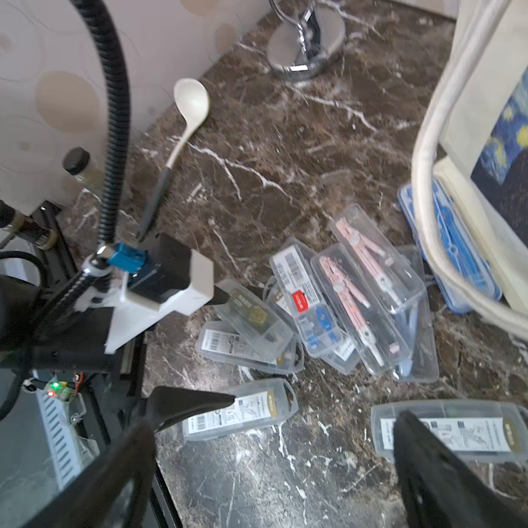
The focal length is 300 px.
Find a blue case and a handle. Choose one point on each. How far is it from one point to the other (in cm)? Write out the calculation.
Blue case: at (463, 251), depth ≈ 32.0 cm
Handle: at (163, 180), depth ≈ 51.9 cm
Difference across the image ≈ 41.6 cm
Depth difference = 51.9 − 32.0 = 19.9 cm
Total distance = √(difference across the image² + depth difference²) = √(41.6² + 19.9²) = 46.1 cm
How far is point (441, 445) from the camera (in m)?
0.077
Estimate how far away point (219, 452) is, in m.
0.342
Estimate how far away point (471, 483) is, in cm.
6.4
